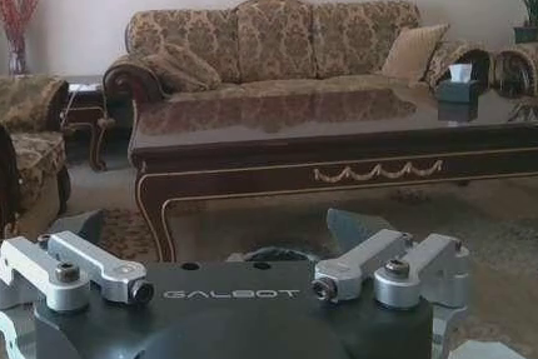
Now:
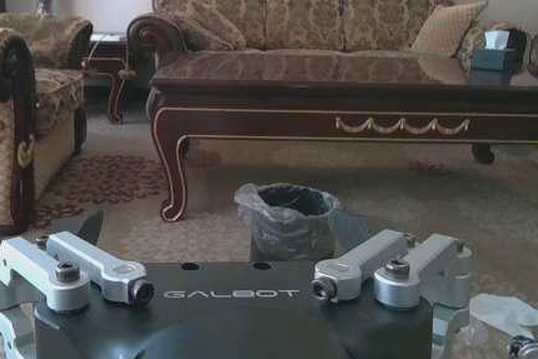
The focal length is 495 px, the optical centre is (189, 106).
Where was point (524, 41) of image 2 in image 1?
[488, 63]
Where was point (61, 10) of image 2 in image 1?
[35, 59]
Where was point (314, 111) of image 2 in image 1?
[293, 165]
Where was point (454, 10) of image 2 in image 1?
[419, 33]
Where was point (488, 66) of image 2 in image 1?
[455, 99]
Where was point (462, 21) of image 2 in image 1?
[427, 44]
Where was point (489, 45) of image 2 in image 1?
[454, 78]
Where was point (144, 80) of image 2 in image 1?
[124, 124]
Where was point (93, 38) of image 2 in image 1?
[70, 89]
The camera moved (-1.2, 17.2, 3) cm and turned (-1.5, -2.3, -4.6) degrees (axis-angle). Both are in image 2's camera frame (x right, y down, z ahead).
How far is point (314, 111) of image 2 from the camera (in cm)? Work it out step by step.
In image 1: (293, 165)
Lens distortion: small
Corrected for the turn = (293, 165) rotated by (1.5, 2.3, 4.6) degrees = (309, 161)
Shift in y = 161 - 111 = 50 px
Pixels from centre = 161 - 106 = 55 px
Depth = (focal length * move down - pixels from centre * move ahead) / shift = (495 * 17.2 - 55 * 3) / 50 = (8514 - 165) / 50 = 8349 / 50 = 167.0 cm
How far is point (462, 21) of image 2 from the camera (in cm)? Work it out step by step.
In image 1: (427, 44)
Lens distortion: small
Corrected for the turn = (427, 44) rotated by (1.5, 2.3, 4.6) degrees = (458, 50)
Shift in y = 50 - 21 = 29 px
Pixels from centre = 50 - 106 = -56 px
Depth = (focal length * move down - pixels from centre * move ahead) / shift = (495 * 17.2 - (-56) * 3) / 29 = (8514 - (-168)) / 29 = 8682 / 29 = 299.4 cm
